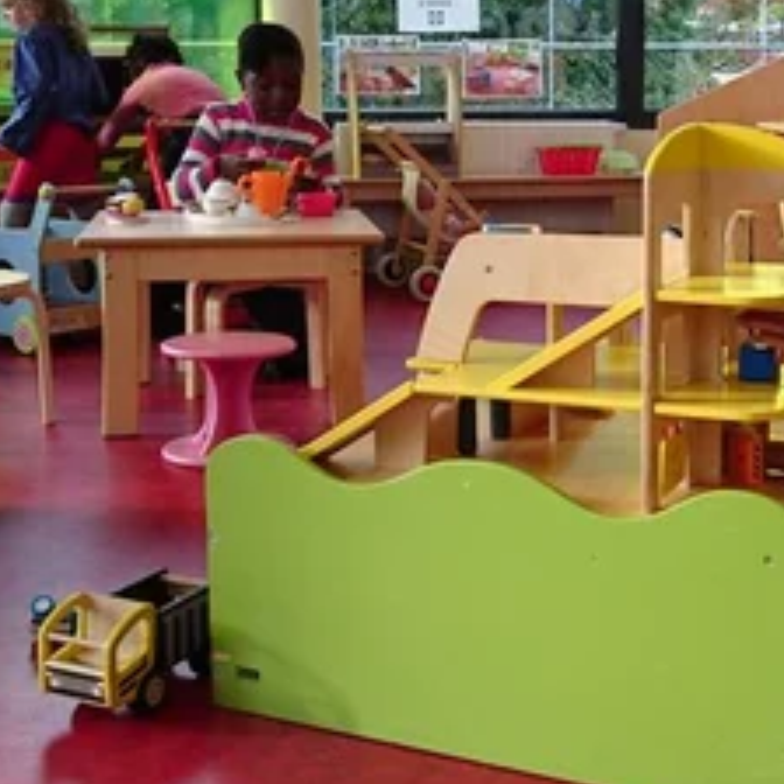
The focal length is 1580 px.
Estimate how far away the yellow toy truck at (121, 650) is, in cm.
240.8
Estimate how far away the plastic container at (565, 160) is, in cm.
710.9
